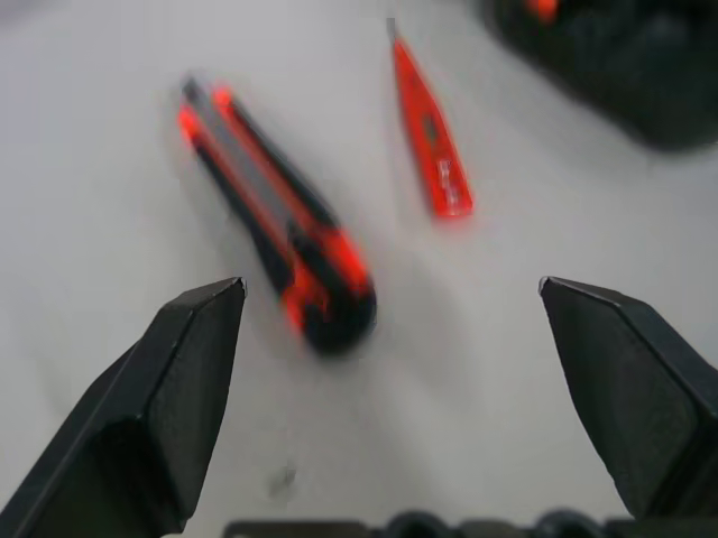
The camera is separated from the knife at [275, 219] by 0.179 metres.
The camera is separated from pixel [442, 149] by 0.199 metres.
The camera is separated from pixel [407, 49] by 0.212 metres.
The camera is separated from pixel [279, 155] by 0.191 metres.
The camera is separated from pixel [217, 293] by 0.086 metres.
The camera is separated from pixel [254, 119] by 0.196 metres.
